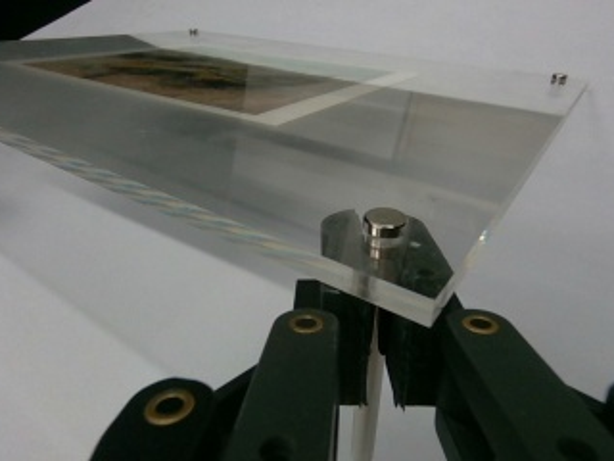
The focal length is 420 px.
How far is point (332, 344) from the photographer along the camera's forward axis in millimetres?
66

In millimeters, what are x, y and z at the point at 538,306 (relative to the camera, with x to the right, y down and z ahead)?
(87, 29, 151)

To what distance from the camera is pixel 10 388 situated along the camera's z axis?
0.176m

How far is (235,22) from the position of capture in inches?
15.79

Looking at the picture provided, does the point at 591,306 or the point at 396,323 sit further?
the point at 591,306

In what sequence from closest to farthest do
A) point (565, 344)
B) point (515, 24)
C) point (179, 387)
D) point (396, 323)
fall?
point (179, 387)
point (396, 323)
point (565, 344)
point (515, 24)

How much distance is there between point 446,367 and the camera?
0.072 m

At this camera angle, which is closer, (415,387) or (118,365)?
(415,387)

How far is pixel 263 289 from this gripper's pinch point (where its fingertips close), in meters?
0.081

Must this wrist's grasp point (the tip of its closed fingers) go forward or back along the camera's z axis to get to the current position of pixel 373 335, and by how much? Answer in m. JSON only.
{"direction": "back", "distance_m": 0.025}

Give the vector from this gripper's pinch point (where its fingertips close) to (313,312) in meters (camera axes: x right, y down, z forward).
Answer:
(-0.014, 0.006, -0.036)

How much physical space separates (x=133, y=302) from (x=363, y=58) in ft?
0.741

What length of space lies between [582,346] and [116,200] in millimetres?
242

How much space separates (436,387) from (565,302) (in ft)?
0.340

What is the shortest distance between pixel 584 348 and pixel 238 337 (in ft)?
0.418

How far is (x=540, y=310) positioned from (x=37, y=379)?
0.202 meters

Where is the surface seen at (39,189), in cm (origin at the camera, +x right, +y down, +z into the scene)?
(-17.0, -2.6, 27.4)

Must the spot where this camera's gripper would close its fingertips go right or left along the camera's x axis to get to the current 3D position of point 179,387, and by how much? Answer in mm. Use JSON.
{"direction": "left", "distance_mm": 33}

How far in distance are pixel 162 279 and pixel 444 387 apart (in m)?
0.157

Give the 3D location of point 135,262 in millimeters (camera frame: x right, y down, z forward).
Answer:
(-85, 16, 212)

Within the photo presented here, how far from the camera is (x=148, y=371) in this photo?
6.62 inches

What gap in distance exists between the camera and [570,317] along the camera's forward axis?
0.477 ft

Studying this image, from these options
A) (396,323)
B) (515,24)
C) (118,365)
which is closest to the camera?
(396,323)

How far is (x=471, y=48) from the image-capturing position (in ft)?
0.928

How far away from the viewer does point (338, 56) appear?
0.308 meters

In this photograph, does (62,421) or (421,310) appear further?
(62,421)

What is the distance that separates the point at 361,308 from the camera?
0.264 ft
